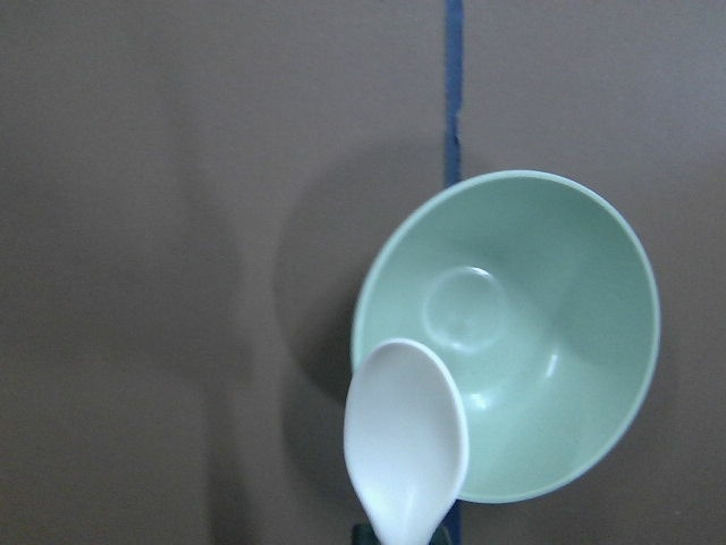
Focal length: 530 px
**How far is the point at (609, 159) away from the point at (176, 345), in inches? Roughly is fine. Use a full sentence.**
Measured point to point, the point at (609, 159) and the point at (176, 345) are 10 inches apart.

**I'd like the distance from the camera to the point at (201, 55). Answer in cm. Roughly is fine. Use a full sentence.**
The z-distance from the camera to the point at (201, 55) is 24 centimetres.

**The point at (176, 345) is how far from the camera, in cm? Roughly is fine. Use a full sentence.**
The camera sees the point at (176, 345) at a depth of 24 centimetres.

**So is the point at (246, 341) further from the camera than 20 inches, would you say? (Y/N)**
N.

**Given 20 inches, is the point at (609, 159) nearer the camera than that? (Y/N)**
Y.

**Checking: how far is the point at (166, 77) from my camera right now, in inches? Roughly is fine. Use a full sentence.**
From the viewpoint of this photo, the point at (166, 77) is 9 inches away.

